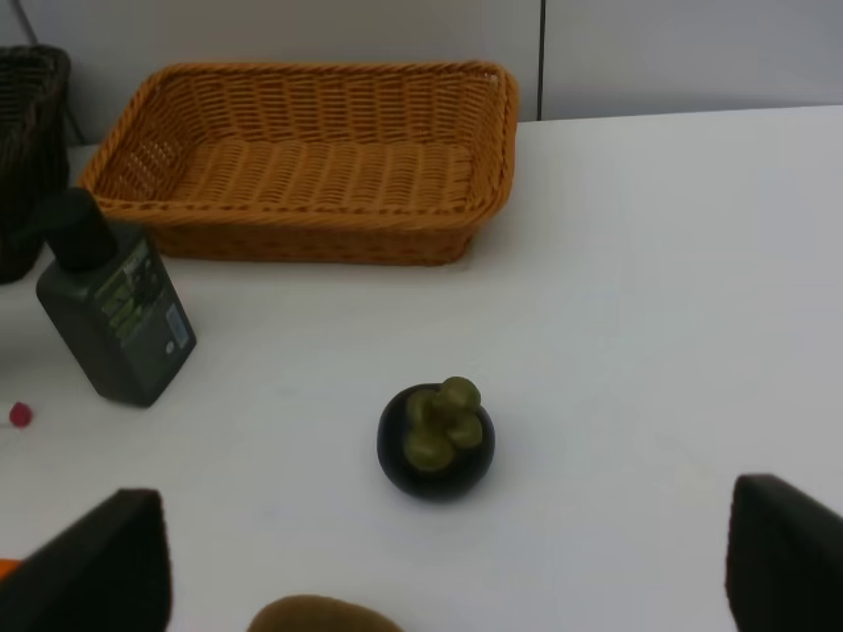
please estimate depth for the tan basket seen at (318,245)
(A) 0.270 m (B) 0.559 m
B
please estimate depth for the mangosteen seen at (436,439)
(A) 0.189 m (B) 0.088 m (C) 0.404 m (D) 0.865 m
C
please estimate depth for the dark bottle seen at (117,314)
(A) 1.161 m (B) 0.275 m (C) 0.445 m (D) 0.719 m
C
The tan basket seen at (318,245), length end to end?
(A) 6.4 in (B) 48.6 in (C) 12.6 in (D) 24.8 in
C
